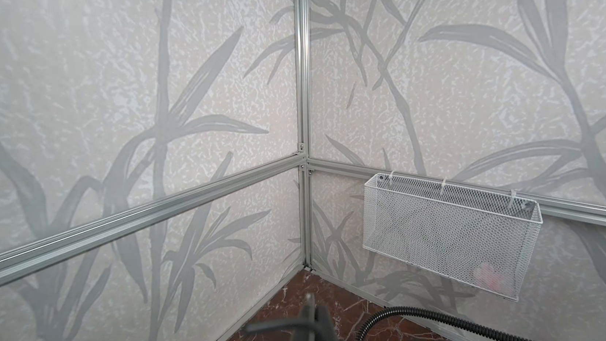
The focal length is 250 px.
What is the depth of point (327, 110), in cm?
76.3
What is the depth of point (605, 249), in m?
0.49
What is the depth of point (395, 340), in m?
0.64
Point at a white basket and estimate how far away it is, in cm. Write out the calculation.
Position in the image: (461, 232)
Endpoints: (432, 271), (459, 186)
Size in pixels = sqrt((459 - 432)^2 + (271 - 186)^2) = 89 px
Physical size ≈ 20.0 cm
Depth = focal length * physical size / size in pixels = 250 * 20.0 / 89 = 56.2 cm
